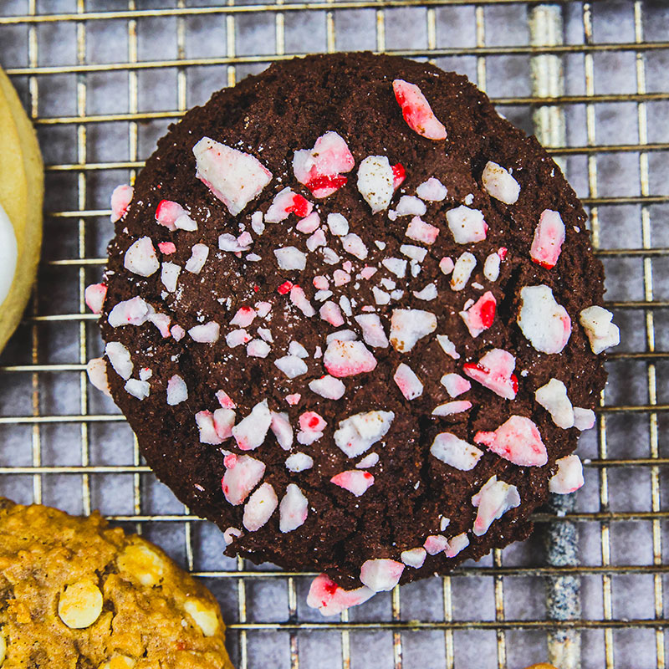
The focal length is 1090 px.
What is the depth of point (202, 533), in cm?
20.5
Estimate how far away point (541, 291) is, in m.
0.165
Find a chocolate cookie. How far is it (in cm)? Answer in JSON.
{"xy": [352, 321], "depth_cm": 16.2}
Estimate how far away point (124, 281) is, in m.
0.172
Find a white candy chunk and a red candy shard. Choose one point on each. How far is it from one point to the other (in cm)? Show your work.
White candy chunk: pixel (230, 173), depth ≈ 16.5 cm
Red candy shard: pixel (516, 442), depth ≈ 16.6 cm
Difference in the image plane ≈ 5.9 cm
Depth difference = 16.6 - 16.5 = 0.1 cm
Total distance = √(difference in the image plane² + depth difference²) = √(5.9² + 0.1²) = 5.9 cm
